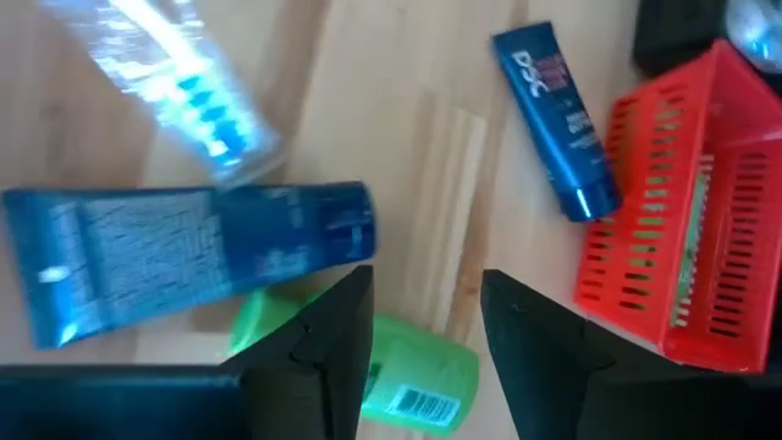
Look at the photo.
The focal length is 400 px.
(1) If this photo were turned upside down, which would then appear lower in it: the green bottle located at column 422, row 379 or the dark navy tube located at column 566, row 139?
Solution: The dark navy tube
(2) Suppose a bug flipped the camera feed horizontally. Would the dark navy tube then show up to the right or left of the green bottle located at column 422, row 379?
Solution: Left
(3) Suppose the image were accidentally flipped left-to-right. On which side of centre would the dark navy tube then be, right or left?
Solution: Left
(4) If the photo is trimmed a little at a time from the top, which of the dark navy tube or the green bottle located at column 422, row 379 gets cut off first?
Solution: The dark navy tube
